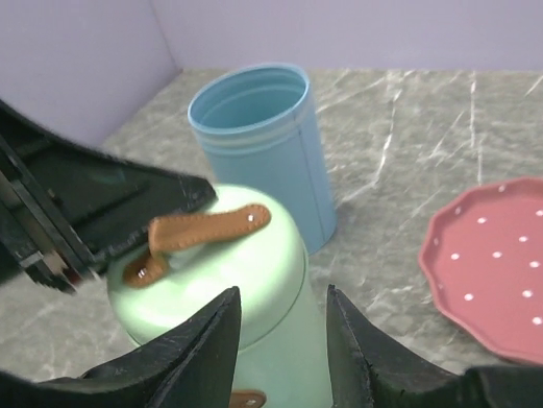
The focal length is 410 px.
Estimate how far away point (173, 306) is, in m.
0.194
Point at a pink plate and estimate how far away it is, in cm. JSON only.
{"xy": [520, 256], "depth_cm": 35.2}
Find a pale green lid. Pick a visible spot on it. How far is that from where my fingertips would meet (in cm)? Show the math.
Where the fingertips would meet: pixel (280, 299), depth ≈ 14.9 cm
Pale green lid: pixel (263, 261), depth ≈ 20.4 cm
Forward = object depth - fingertip depth = 20.4 - 14.9 = 5.5 cm
Right of the fingertips ≈ -1.1 cm
Down from the fingertips ≈ -1.2 cm
Distance = √(forward² + right² + down²) = √(5.5² + (-1.1)² + (-1.2)²) = 5.7 cm
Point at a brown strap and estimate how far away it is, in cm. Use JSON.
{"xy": [173, 234], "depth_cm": 19.9}
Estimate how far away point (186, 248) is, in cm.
20.0
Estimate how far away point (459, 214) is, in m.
0.391
